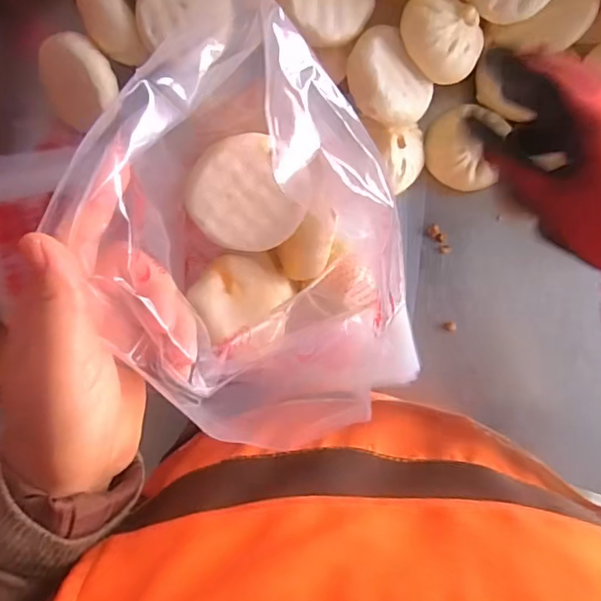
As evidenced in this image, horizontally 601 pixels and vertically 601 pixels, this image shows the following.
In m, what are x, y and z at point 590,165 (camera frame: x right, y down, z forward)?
(0.151, -0.071, 0.281)

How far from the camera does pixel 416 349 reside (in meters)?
0.48

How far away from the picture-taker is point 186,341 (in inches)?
9.51

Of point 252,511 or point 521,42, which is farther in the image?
point 521,42

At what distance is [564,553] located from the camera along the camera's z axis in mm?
192

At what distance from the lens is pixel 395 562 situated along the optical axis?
186 mm

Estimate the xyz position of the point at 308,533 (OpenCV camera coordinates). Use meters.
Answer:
(0.002, 0.081, 0.199)

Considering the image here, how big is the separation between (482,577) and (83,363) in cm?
15.3

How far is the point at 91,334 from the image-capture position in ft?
0.67

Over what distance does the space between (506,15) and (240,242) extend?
10.33 inches

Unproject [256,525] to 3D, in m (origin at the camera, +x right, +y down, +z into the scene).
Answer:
(-0.016, 0.081, 0.205)

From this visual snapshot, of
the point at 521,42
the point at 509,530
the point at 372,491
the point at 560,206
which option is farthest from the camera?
the point at 521,42

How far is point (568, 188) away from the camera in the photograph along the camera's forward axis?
288mm

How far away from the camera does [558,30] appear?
40.6 centimetres

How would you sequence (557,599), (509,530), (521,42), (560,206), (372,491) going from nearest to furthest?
(557,599) < (509,530) < (372,491) < (560,206) < (521,42)

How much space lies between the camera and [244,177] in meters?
0.32

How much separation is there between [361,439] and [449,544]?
0.256 feet

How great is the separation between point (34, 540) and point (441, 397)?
35.6 cm

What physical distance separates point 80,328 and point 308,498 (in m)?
0.11

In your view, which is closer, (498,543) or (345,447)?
(498,543)

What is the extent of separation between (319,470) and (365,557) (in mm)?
53

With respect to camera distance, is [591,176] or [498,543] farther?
[591,176]

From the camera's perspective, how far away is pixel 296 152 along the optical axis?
218mm
